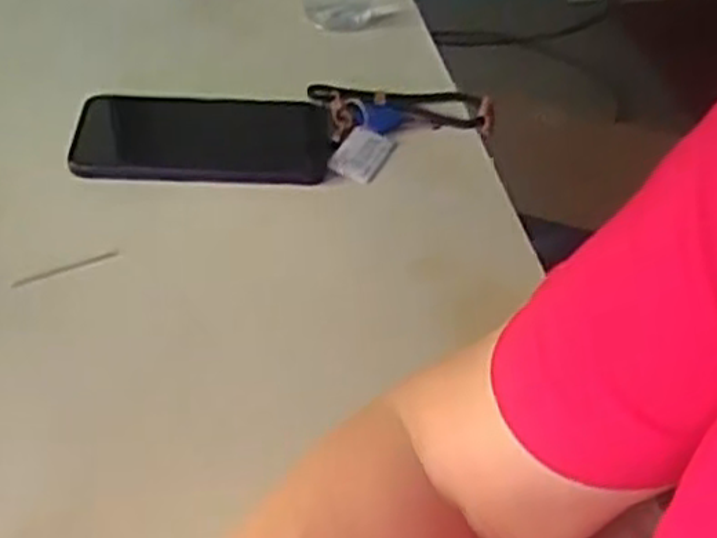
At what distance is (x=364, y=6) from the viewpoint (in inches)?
30.82

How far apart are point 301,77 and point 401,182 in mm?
188

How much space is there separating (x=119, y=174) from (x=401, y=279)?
0.201 m

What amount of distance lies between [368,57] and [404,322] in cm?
31.2

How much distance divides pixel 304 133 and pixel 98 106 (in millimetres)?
171

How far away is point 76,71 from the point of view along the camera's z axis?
2.491 feet

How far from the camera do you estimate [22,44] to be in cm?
75.3

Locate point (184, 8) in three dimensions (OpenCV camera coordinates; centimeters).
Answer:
(-14.4, -21.3, 79.9)

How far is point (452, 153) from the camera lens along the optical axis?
2.165 ft

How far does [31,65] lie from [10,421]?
37.8cm

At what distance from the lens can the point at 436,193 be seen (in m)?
0.632

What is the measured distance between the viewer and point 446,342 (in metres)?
0.566

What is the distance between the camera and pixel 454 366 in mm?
398

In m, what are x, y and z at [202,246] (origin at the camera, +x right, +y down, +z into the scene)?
(-0.097, -0.013, 0.586)

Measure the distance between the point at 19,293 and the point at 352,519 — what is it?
27.9cm

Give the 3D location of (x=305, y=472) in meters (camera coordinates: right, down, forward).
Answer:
(-0.021, 0.082, 0.375)

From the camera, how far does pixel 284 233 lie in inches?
23.34

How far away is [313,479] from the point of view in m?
0.372
